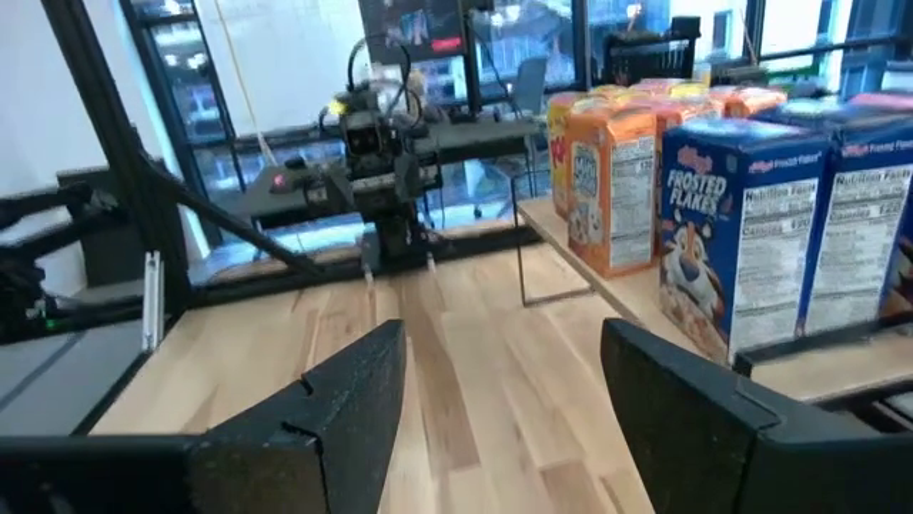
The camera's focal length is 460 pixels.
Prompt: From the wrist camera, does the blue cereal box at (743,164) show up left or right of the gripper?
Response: Right

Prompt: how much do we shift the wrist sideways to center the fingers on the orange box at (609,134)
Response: Right 8.9 centimetres

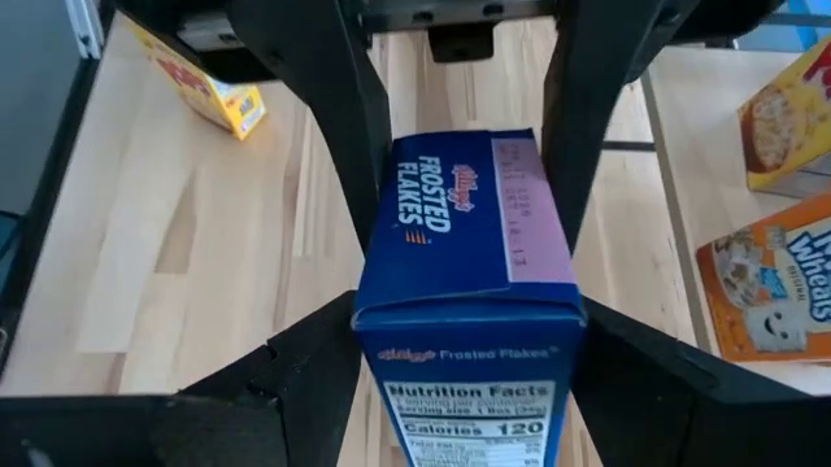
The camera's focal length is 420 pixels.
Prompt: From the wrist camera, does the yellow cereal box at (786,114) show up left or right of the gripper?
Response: Right

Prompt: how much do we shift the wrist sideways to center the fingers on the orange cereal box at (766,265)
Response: Right 17.3 centimetres

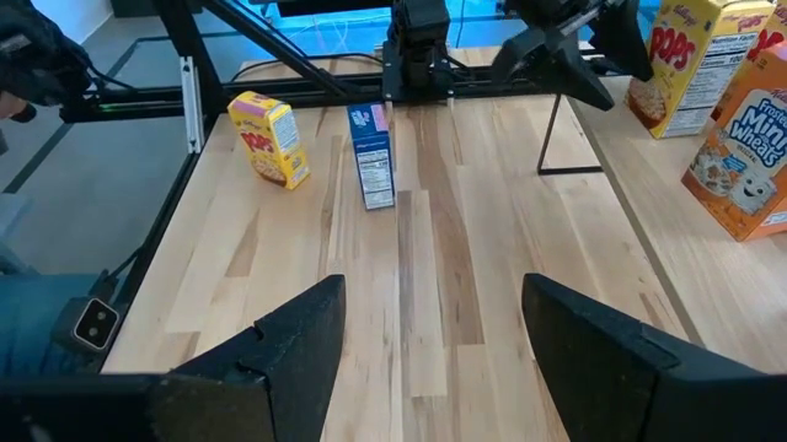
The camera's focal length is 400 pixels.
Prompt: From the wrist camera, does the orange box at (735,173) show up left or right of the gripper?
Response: Right

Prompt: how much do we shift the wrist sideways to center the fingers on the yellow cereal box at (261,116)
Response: Left 18.3 centimetres

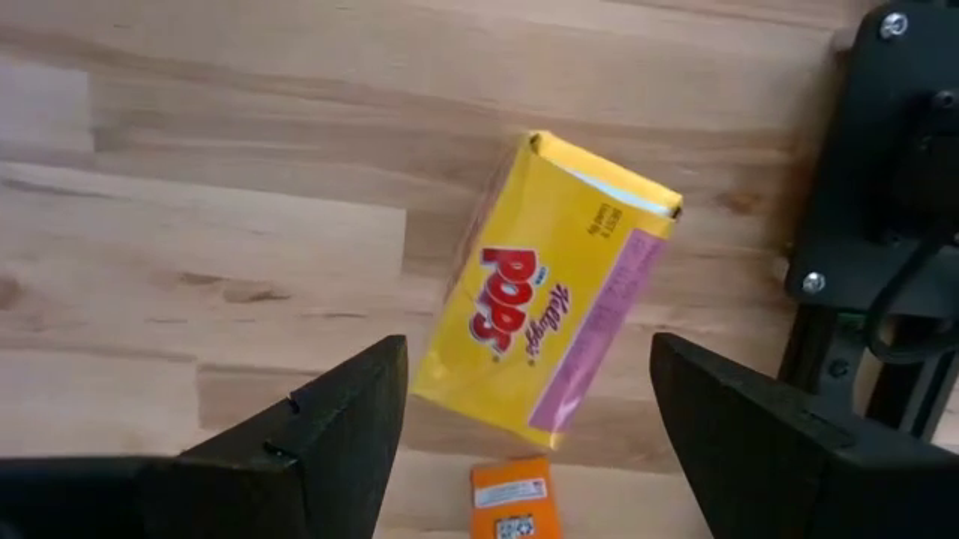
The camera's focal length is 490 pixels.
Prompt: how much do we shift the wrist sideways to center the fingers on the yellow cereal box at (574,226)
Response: Right 0.8 centimetres

